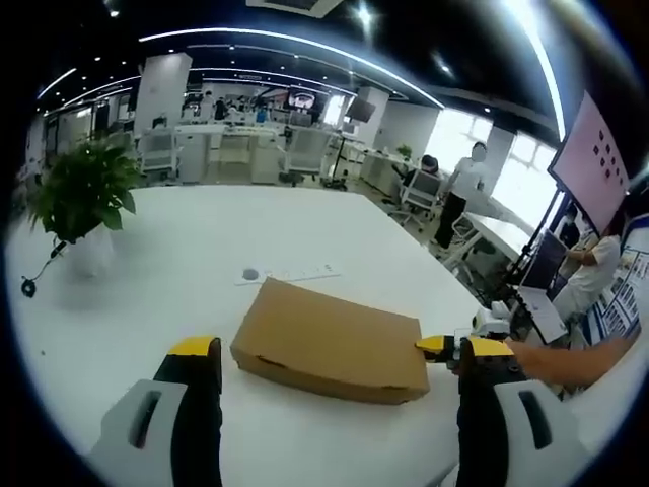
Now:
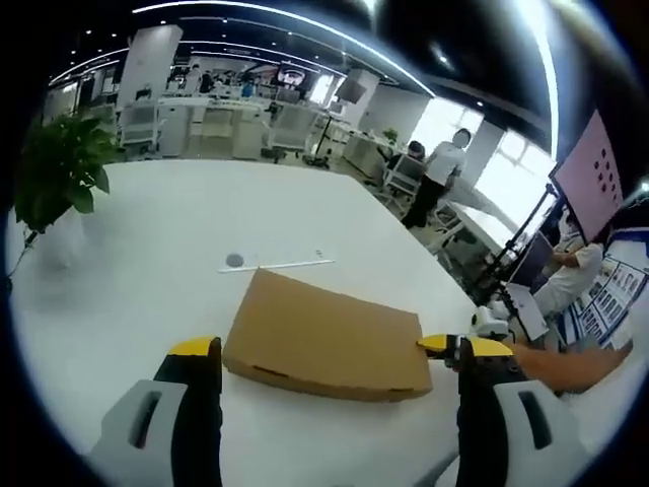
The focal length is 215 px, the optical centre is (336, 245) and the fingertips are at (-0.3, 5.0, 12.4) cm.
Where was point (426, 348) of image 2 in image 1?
[424, 349]
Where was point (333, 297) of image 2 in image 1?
[336, 303]
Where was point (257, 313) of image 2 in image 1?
[265, 316]
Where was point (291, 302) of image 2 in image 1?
[294, 305]
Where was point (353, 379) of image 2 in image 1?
[350, 375]
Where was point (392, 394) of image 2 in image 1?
[389, 391]
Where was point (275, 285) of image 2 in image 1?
[282, 293]
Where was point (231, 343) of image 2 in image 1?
[238, 338]
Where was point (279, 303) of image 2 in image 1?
[283, 306]
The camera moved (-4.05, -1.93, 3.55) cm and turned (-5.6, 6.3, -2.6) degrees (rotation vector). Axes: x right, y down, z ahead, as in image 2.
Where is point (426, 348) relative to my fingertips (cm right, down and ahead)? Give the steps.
In image 1: (424, 349)
Lens distortion: large, but it mostly cancels out here
Corrected for the turn = (424, 349) rotated by (5.6, -6.3, 2.6) degrees = (391, 324)
Shift in x = 391 - 426 = -35 px
Pixels from centre = 391 - 336 = 55 px
Depth = (focal length × move right - pixels from centre × move ahead) / shift = (215 × (-4.05) - 55 × 3.55) / (-35) = (-870.75 - 195.25) / (-35) = -1066 / (-35) = 30.5 cm
Right of the camera ≈ 14.9 cm
Down from the camera ≈ 17.0 cm
Offset = (right, down, depth) - fingertips = (14.9, 17.0, 30.5) - (-0.3, 5.0, 12.4) = (15.2, 12.0, 18.1) cm
If I closed now, would that point be between the fingertips? no
